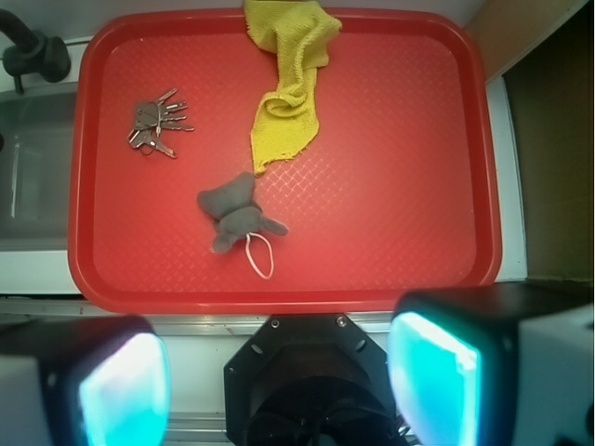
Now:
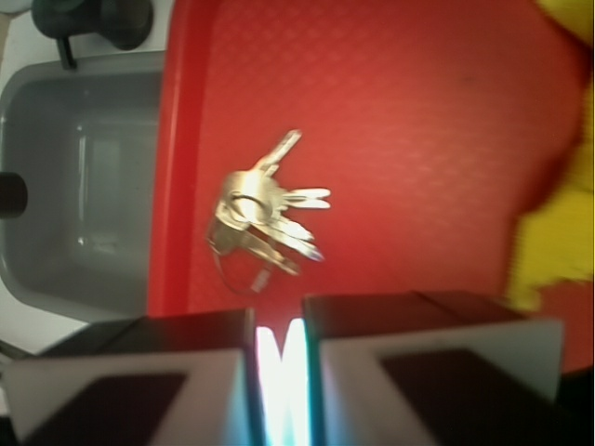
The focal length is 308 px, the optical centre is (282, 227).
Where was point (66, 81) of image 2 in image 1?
[14, 102]
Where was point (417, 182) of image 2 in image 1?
[207, 127]
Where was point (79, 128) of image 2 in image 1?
[16, 137]
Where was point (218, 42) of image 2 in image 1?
[107, 75]
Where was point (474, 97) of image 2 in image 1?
[225, 88]
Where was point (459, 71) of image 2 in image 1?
[218, 78]
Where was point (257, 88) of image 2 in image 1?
[128, 95]
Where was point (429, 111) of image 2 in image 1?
[207, 97]
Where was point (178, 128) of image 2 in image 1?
[86, 115]
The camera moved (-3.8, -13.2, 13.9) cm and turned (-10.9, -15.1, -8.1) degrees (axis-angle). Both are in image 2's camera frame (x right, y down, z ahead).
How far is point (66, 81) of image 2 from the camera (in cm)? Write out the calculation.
Same point in image 1: (14, 102)
Lens distortion: too large to triangulate
Estimated depth ≈ 18.6 cm
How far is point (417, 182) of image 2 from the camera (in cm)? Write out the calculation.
Same point in image 1: (207, 127)
Lens distortion: small
Corrected for the turn = (207, 127) rotated by (10.9, 15.1, 8.1) degrees = (307, 56)
Disparity in y = 56 - 182 = -126 px
Pixels from centre = 56 - 227 = -171 px
Depth = (focal length · move down - pixels from centre · move ahead) / disparity = (308 · (-13.2) - (-171) · 13.9) / (-126) = (-4065.6 - (-2376.9)) / (-126) = -1688.7 / (-126) = 13.4 cm
